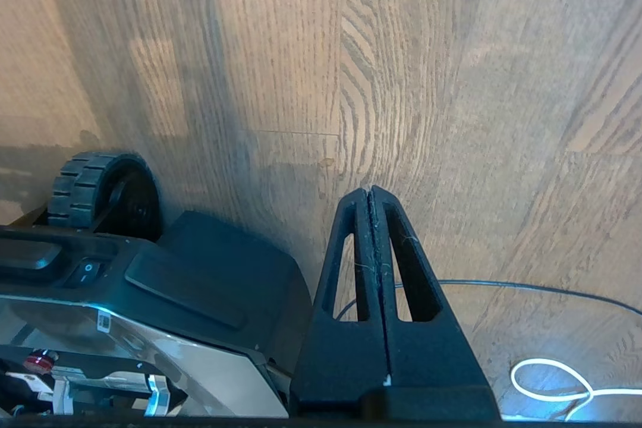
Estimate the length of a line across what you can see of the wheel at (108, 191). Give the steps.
True span ≈ 12.4 cm
Opposite edges: (53, 184), (158, 198)
Span in the image = √((158 − 53)² + (198 − 184)²) = 106 px
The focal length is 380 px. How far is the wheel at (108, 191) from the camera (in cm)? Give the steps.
Distance = focal length × true span ÷ span in the image = 380 × 12.4 ÷ 106 = 44.5 cm
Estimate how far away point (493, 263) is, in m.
0.553
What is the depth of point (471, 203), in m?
0.490
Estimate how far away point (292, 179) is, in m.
0.502
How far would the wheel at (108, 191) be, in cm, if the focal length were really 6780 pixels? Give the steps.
Distance = focal length × true span ÷ span in the image = 6780 × 12.4 ÷ 106 = 793.1 cm
